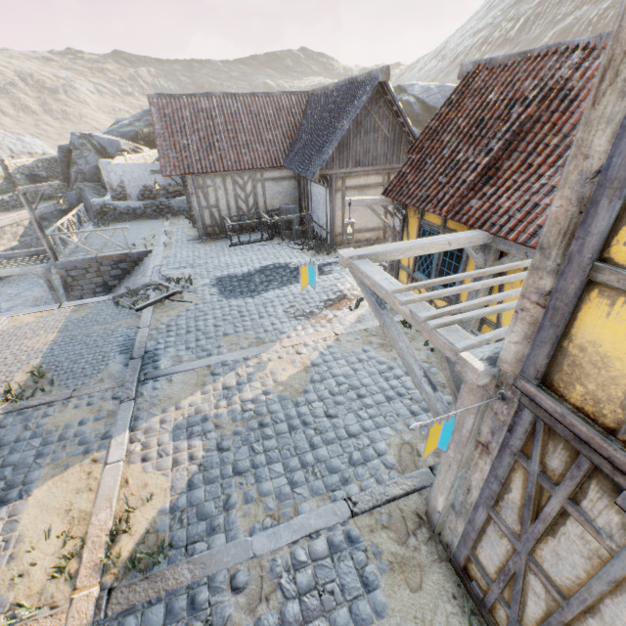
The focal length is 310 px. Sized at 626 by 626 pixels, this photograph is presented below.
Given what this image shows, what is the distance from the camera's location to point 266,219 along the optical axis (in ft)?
46.3

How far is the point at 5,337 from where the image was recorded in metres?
8.63

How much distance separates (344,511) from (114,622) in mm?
2928

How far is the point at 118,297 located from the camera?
1015 centimetres

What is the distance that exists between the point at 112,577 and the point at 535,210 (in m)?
8.01

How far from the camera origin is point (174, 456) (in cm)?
531

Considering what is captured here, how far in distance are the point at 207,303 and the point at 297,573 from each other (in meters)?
7.55

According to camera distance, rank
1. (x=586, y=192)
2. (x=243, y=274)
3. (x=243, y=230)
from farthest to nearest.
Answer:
(x=243, y=230) > (x=243, y=274) > (x=586, y=192)

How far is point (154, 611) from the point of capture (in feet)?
11.9

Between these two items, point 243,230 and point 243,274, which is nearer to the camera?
point 243,274

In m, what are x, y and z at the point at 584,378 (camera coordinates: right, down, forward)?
(1.68, 0.40, 1.93)

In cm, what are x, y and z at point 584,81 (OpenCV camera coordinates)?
(470, -400, 542)

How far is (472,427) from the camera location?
3.03m

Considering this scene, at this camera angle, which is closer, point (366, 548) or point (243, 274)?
point (366, 548)

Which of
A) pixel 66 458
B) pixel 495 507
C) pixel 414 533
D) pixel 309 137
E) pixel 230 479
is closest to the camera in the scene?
pixel 495 507

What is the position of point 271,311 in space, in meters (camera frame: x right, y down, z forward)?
(-1.23, -0.04, 9.24)

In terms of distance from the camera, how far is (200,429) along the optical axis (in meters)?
5.75

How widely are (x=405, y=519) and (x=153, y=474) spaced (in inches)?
155

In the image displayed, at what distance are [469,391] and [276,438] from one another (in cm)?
363

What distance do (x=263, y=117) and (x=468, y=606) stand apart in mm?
17963

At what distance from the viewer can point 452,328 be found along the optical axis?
328 cm

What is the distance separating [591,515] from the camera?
6.89 ft

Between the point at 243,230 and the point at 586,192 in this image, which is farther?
the point at 243,230
